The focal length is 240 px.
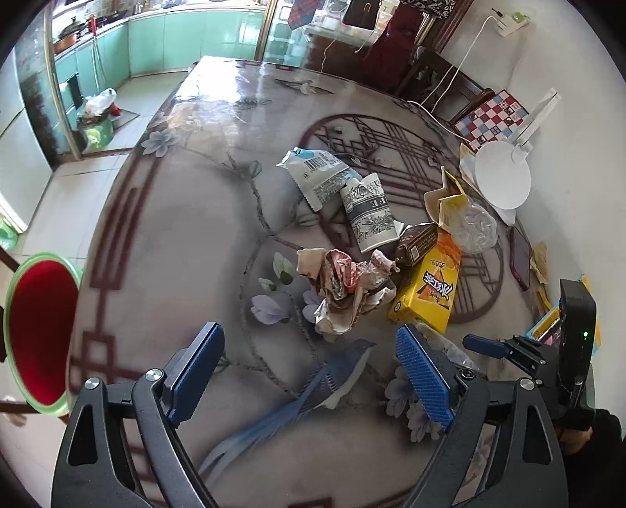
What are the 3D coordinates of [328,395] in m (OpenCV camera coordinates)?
(0.018, 0.122, 0.187)

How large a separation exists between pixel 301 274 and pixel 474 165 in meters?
0.498

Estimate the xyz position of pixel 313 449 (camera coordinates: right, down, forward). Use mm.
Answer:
(4, 167, 159)

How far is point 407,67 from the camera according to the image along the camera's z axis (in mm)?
781

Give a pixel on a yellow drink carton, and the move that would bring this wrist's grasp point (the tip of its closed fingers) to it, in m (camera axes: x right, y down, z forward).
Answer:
[429, 285], offset (0.124, -0.005, 0.091)

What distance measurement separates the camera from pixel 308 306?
220 millimetres

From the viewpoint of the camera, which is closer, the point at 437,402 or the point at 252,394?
the point at 437,402

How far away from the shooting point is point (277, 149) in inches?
11.99

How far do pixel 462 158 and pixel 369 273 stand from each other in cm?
49.4

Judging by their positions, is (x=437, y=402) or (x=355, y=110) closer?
(x=437, y=402)

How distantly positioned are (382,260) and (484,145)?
0.462 metres

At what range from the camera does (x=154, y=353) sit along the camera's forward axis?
16.0 centimetres

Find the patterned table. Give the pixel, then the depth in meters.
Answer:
(187, 218), 0.224 meters

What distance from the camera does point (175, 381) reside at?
68 millimetres

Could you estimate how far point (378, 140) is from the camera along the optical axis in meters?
0.394

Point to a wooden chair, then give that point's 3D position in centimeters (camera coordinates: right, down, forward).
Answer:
(438,74), at (54.4, -76.8, 67.7)

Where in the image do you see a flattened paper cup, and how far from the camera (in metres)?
(369, 215), 0.242 metres

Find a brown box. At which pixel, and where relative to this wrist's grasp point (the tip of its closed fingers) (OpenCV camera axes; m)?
(417, 244), offset (0.113, -0.047, 0.100)

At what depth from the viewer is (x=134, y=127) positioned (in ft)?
3.903

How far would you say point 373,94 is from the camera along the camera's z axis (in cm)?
52.1

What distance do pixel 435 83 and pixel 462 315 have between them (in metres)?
0.972

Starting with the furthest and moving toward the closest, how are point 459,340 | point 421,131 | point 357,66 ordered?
1. point 357,66
2. point 421,131
3. point 459,340

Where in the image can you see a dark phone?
(520, 258)
